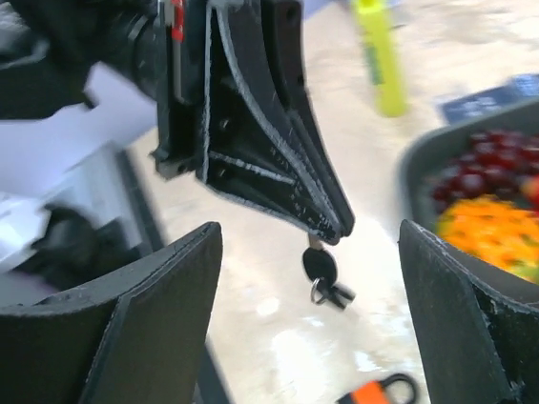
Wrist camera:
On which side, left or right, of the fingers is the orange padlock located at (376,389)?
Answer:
Aligning the TCP with the orange padlock located at (376,389) requires a shift to the right.
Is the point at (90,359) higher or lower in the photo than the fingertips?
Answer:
The point at (90,359) is lower in the photo.
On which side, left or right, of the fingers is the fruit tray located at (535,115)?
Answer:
Aligning the TCP with the fruit tray located at (535,115) requires a shift to the right.
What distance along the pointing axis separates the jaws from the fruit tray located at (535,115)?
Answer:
Moving straight along its axis, the tool tip reaches the level of the fruit tray located at (535,115) after 23.7 cm.
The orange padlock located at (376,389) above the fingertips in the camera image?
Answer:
No.
